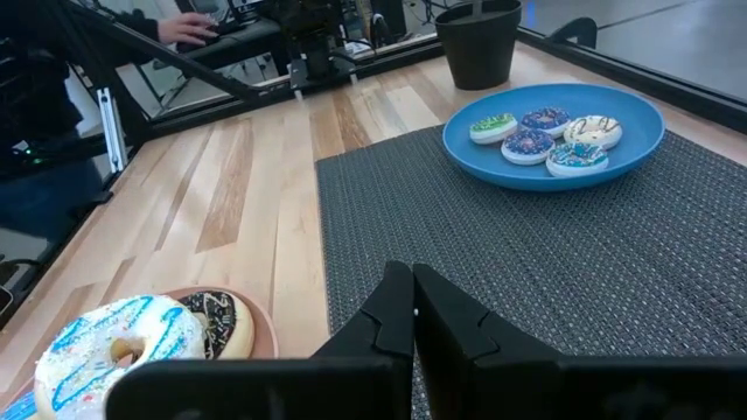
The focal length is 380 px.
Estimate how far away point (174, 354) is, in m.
0.209
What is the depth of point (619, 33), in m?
0.642
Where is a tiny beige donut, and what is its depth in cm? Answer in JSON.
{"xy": [216, 307], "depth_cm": 26.6}
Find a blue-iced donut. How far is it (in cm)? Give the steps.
Pixel: (549, 120)
Endpoints: (530, 113), (566, 127)
Size in pixels = sqrt((566 - 530)^2 + (127 - 113)^2) = 39 px
Real size ≈ 4.3 cm
Distance = focal length * real size / size in pixels = 380 * 4.3 / 39 = 41.9 cm
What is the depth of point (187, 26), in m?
1.047
